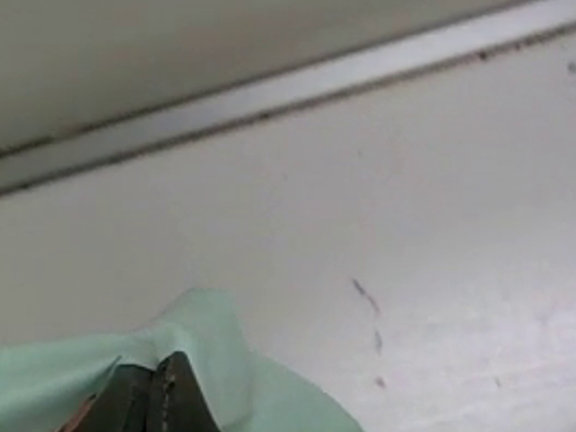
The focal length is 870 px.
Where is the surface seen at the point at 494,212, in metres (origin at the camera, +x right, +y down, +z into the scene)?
(0.114, -0.001, 0.500)

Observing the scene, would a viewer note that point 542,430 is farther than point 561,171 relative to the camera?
No

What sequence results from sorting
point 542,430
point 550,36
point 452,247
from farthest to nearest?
point 550,36 > point 452,247 > point 542,430

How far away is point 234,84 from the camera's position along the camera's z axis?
554mm

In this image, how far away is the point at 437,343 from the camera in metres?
0.478

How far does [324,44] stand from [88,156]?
0.164m

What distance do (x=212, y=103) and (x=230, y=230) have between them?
8.8 cm

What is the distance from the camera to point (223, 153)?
53.2 cm

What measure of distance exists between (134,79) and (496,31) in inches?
8.69

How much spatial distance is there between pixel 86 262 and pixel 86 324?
3.8cm

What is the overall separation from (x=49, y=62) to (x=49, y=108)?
4.7 centimetres

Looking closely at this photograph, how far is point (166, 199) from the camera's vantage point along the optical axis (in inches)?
20.73

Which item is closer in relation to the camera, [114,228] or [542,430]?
[542,430]

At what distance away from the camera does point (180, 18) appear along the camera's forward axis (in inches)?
19.20

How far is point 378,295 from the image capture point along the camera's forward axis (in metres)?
0.491

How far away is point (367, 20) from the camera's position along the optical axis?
21.02 inches

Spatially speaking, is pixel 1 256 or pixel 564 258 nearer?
pixel 564 258

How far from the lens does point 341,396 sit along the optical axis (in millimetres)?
474

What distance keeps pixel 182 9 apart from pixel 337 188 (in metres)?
0.136

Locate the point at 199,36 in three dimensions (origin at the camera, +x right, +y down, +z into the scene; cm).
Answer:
(-5.2, -10.4, 50.4)

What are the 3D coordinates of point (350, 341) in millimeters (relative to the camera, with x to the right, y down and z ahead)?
(34, 70, 484)

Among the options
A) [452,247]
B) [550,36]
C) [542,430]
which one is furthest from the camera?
[550,36]

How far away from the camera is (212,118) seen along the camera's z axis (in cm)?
54.5
